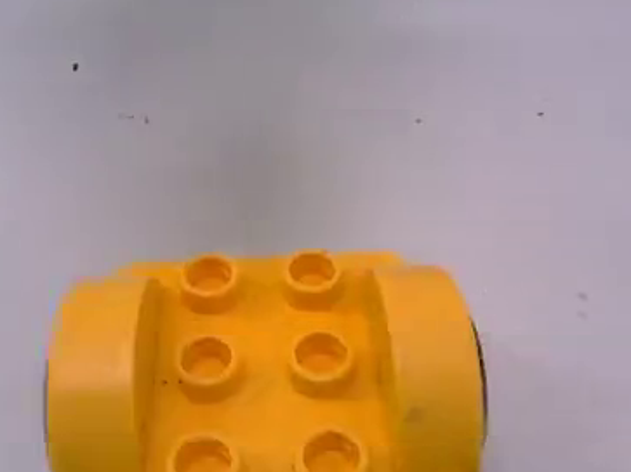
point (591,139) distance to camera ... 0.17 m
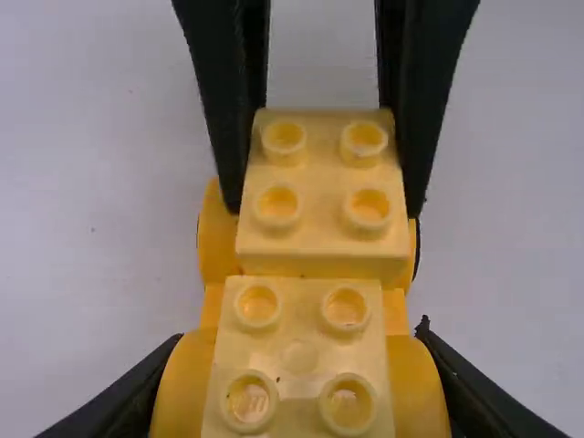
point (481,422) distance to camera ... 0.06 m
